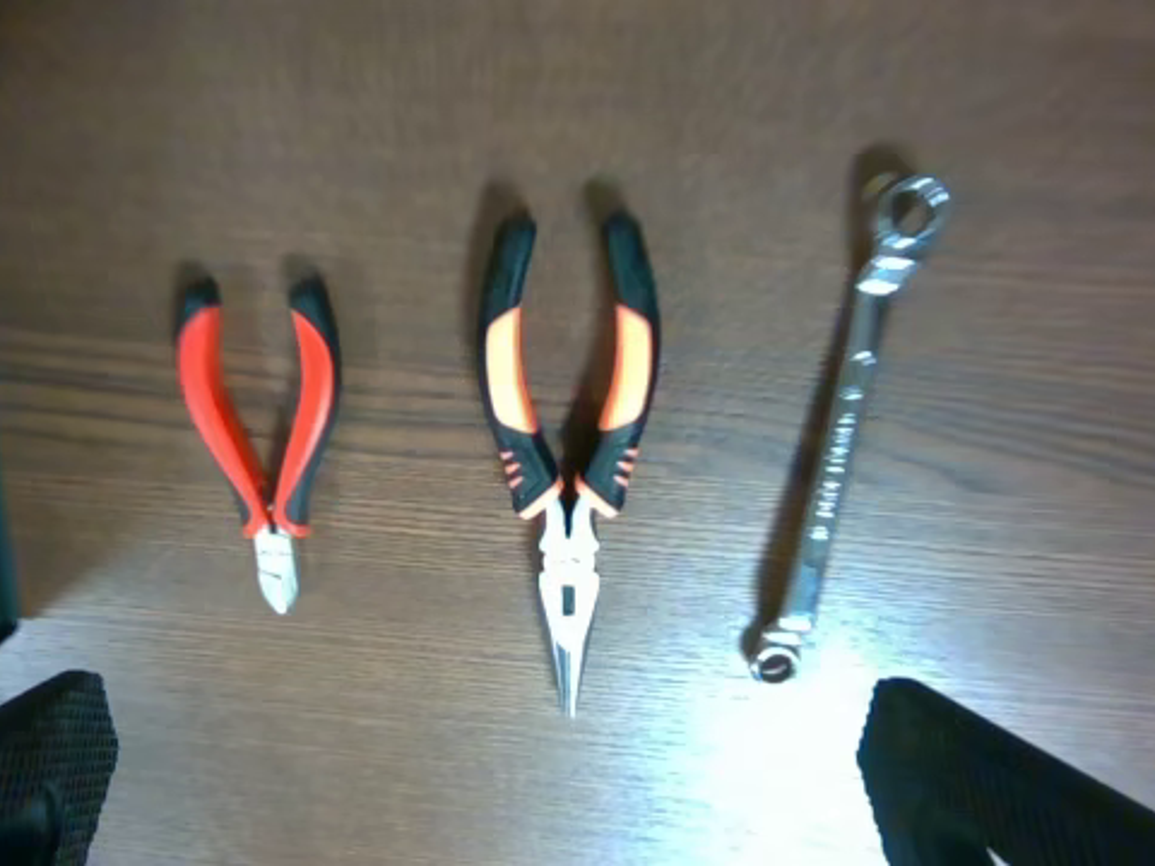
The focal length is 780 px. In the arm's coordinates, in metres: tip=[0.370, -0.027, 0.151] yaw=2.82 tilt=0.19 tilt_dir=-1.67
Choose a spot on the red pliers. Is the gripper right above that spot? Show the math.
Red pliers: pixel (270, 518)
Going straight down, the gripper lands at: (508, 428)
Gap right in the picture ≈ -0.078 m
Gap up in the picture ≈ -0.034 m
Picture right, in the arm's axes = (cos(yaw), sin(yaw)) = (cos(2.82), sin(2.82)) = (-0.949, 0.316)
Picture up, in the arm's axes = (-sin(yaw), cos(yaw)) = (-0.316, -0.949)
Move = gap right × picture right + gap up × picture up = -0.078 × (-0.949, 0.316) + (-0.034) × (-0.316, -0.949) = (0.085, 0.008) m
New position = tip + move = (0.370, -0.027) + (0.085, 0.008) = (0.455, -0.019) m
Distance to move = √(0.085² + 0.008²) = 0.085 m
Lined up (within 0.02 m)? 0.085 ≥ 0.02, so no
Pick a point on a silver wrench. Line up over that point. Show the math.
Silver wrench: pixel (913, 196)
Going straight down, the gripper lands at: (508, 428)
Gap right in the picture ≈ 0.117 m
Gap up in the picture ≈ 0.069 m
Picture right, in the arm's axes = (cos(yaw), sin(yaw)) = (cos(2.82), sin(2.82)) = (-0.949, 0.316)
Picture up, in the arm's axes = (-sin(yaw), cos(yaw)) = (-0.316, -0.949)
Move = gap right × picture right + gap up × picture up = 0.117 × (-0.949, 0.316) + 0.069 × (-0.316, -0.949) = (-0.133, -0.029) m
New position = tip + move = (0.370, -0.027) + (-0.133, -0.029) = (0.237, -0.056) m
Distance to move = √((-0.133)² + (-0.029)²) = 0.136 m
Already lined up (within 0.02 m)? 0.136 ≥ 0.02, so no
